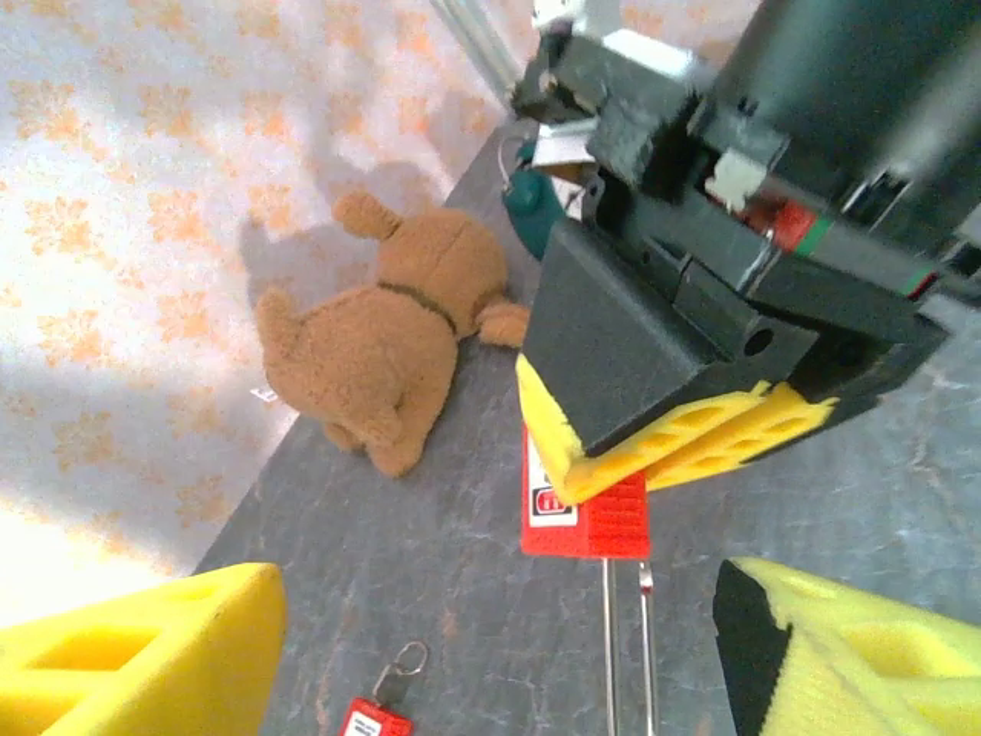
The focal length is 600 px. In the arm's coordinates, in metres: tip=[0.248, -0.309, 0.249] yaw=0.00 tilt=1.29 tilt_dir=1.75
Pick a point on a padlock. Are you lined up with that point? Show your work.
Padlock: pixel (583, 514)
Where the gripper would land if it went straight down: below the picture
Offset right in the picture ~ -0.006 m
Offset up in the picture ~ 0.043 m
Picture right, in the arm's axes = (cos(yaw), sin(yaw)) = (cos(0.00), sin(0.00)) = (1.000, 0.000)
Picture up, in the arm's axes = (-sin(yaw), cos(yaw)) = (0.000, 1.000)
Move = offset right * picture right + offset up * picture up = -0.006 * (1.000, 0.000) + 0.043 * (0.000, 1.000) = (-0.006, 0.043) m
New position = tip + move = (0.248, -0.309) + (-0.006, 0.043) = (0.242, -0.266) m
Distance to move = sqrt((-0.006)**2 + 0.043**2) = 0.043 m
Lined up (within 0.02 m)? 0.043 >= 0.02, so no
